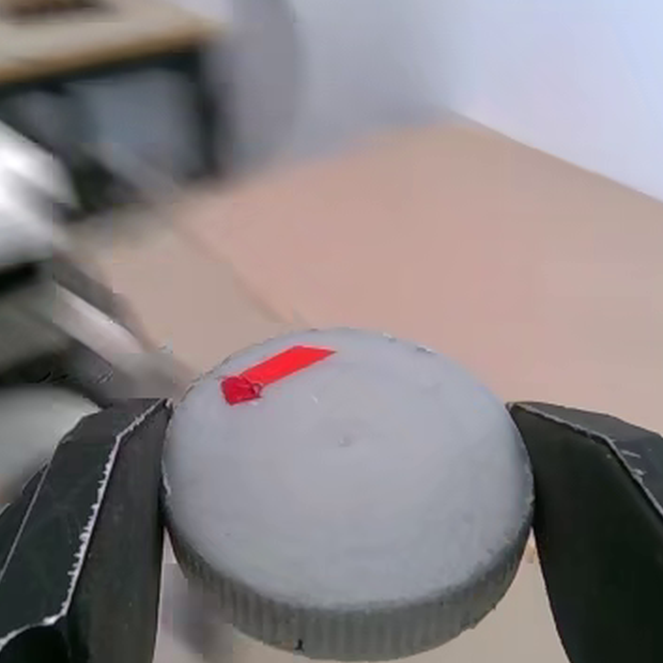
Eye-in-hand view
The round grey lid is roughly 46 mm across.
